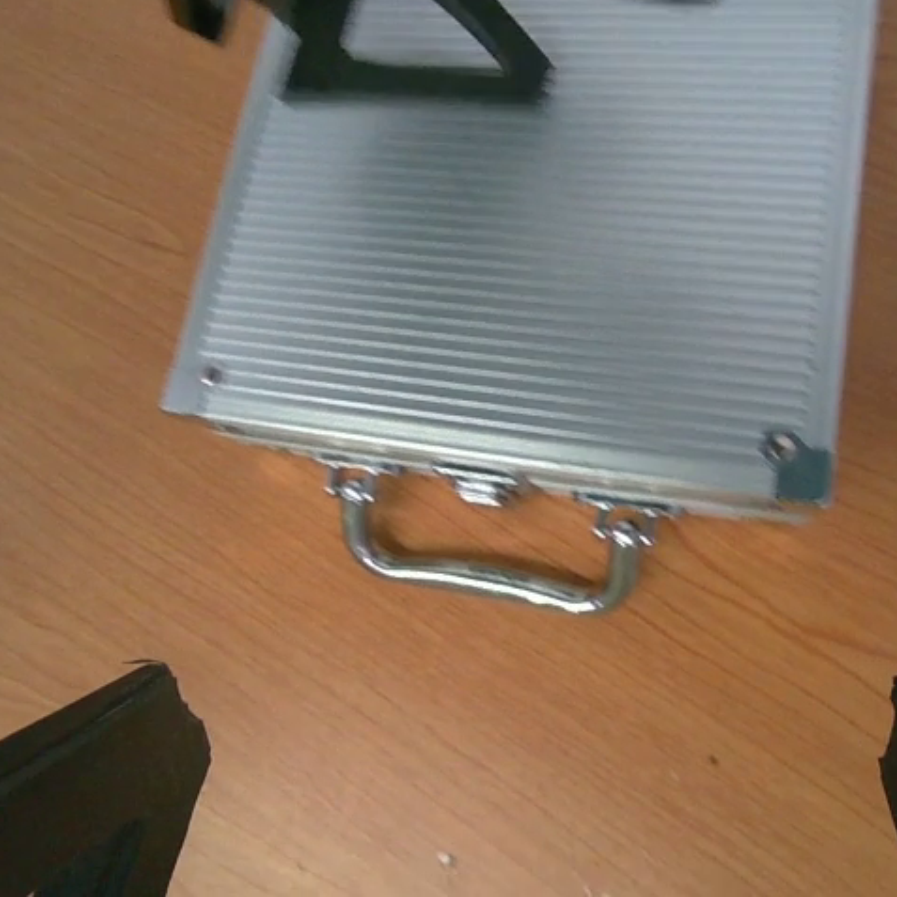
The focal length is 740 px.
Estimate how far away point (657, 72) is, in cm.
23.0
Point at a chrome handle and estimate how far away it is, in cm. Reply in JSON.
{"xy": [478, 578], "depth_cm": 25.8}
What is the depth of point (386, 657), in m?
0.268
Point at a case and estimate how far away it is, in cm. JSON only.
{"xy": [578, 294], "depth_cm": 21.7}
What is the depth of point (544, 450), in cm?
20.8
